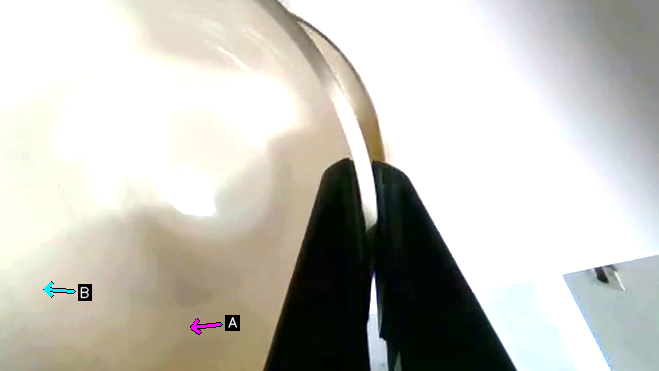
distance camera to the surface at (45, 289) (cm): 17.2
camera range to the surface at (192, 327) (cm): 18.0
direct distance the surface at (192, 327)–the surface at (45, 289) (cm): 5.9
